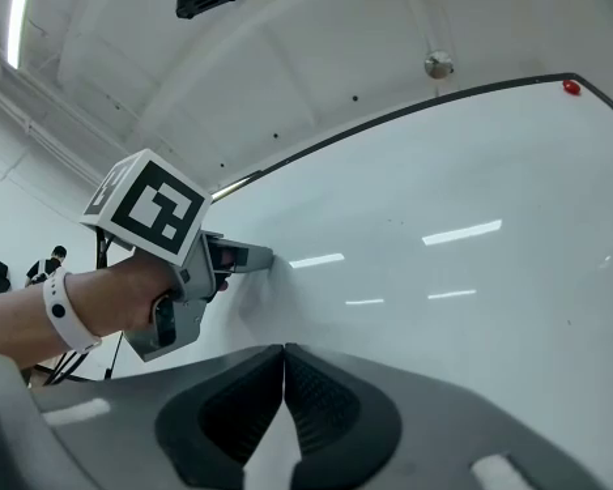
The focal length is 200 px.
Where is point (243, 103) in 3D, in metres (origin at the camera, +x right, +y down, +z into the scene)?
(-0.678, -1.625, 1.901)

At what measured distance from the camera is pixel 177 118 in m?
1.948

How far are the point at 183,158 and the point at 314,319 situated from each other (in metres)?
3.283

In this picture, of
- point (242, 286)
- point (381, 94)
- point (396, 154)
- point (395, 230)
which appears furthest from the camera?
point (381, 94)

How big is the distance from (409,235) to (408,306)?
6.5 centimetres

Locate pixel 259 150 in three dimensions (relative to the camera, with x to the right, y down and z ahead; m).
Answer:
(-0.602, -1.253, 2.416)

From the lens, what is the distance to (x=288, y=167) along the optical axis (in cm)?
34.6

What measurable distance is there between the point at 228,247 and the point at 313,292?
0.317 feet

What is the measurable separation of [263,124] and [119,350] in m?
2.481

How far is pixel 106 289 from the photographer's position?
10.5cm

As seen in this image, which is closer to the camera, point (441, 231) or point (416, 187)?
point (441, 231)

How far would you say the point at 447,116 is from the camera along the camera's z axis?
0.210m

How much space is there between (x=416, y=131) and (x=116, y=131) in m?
3.660

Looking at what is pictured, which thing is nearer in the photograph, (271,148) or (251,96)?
(251,96)

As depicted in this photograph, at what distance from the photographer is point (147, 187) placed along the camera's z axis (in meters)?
0.106

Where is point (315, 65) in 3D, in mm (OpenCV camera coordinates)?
(140, -1760, 1564)

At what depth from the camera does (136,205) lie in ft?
0.331

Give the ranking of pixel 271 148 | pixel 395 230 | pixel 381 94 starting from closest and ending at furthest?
pixel 395 230, pixel 381 94, pixel 271 148

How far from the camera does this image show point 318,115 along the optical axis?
2011 millimetres

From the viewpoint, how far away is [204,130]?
214.7cm

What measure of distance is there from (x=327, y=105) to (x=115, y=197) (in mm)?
2376

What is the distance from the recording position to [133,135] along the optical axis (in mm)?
2000

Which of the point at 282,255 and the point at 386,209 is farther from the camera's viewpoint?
the point at 282,255
